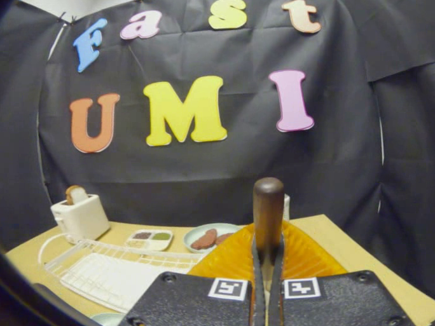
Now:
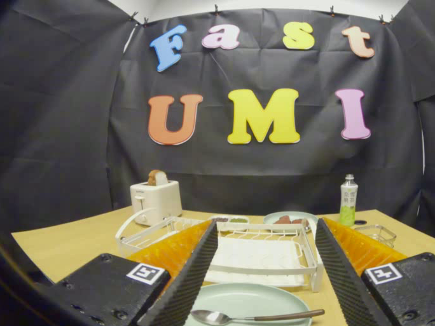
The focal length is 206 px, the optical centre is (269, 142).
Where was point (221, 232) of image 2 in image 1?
[134, 256]
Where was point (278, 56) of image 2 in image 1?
[202, 39]
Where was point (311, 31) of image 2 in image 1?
[243, 7]
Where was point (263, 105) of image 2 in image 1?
[182, 99]
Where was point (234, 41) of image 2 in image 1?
[154, 28]
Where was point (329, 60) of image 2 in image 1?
[263, 39]
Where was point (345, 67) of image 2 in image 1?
[283, 46]
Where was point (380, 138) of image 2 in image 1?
[328, 127]
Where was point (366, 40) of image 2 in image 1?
[311, 14]
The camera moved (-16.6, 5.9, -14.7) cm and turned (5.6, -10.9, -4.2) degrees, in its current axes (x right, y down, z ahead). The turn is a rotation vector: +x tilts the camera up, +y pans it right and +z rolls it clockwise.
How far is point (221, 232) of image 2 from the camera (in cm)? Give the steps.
In image 1: (134, 256)
Lens distortion: too large to triangulate
Depth: about 57.3 cm
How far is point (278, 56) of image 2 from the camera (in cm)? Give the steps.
In image 1: (202, 39)
Lens distortion: too large to triangulate
Depth: about 103.6 cm
